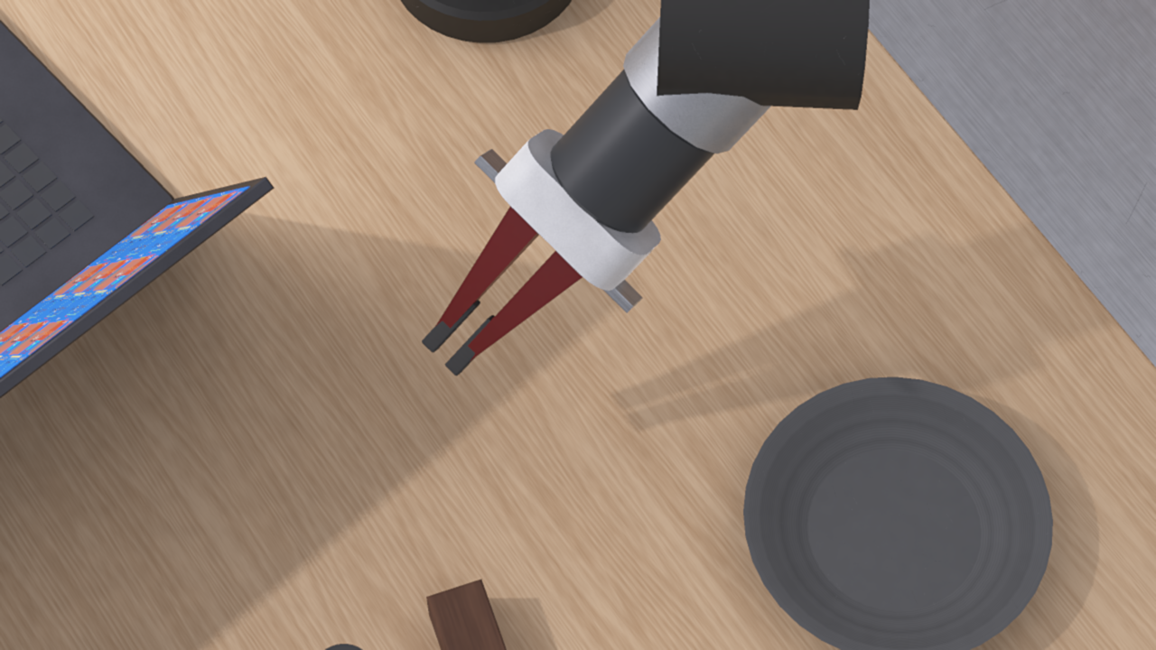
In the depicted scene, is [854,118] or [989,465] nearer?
[989,465]

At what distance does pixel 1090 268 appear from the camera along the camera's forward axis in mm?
2636

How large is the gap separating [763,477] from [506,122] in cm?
30.4

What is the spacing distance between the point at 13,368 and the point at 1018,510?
59.5cm

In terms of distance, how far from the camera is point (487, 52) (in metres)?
1.78

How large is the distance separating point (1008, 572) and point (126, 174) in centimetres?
60.7

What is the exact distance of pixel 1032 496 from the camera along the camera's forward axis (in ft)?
5.31

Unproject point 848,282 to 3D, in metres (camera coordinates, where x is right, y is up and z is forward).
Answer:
(0.170, 0.027, 1.705)

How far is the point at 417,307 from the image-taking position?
5.571 feet

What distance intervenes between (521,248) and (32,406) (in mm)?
349

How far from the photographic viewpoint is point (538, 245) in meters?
1.72

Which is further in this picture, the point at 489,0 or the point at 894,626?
the point at 489,0

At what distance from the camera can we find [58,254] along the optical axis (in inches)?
67.00

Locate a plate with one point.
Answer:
[898, 517]

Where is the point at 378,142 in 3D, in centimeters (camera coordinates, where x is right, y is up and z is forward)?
(-12.9, 11.8, 175.2)

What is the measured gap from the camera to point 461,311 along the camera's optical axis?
5.095ft

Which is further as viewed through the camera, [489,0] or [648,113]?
[489,0]

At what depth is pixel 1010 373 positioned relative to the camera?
5.501ft
